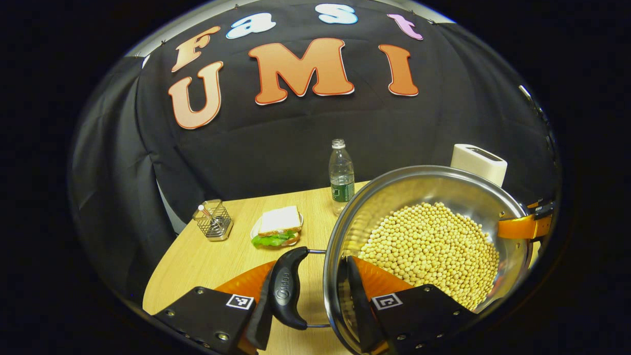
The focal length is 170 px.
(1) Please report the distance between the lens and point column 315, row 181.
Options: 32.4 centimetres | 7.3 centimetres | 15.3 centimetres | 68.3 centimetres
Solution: 68.3 centimetres
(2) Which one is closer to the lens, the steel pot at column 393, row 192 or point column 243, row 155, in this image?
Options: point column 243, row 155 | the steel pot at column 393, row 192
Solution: the steel pot at column 393, row 192
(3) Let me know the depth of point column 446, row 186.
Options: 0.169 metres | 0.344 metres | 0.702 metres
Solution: 0.169 metres
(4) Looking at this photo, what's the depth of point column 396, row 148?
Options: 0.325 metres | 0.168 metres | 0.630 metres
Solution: 0.630 metres
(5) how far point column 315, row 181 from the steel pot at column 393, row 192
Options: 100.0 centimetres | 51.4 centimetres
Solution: 51.4 centimetres
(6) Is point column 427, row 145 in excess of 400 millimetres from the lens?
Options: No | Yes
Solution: Yes
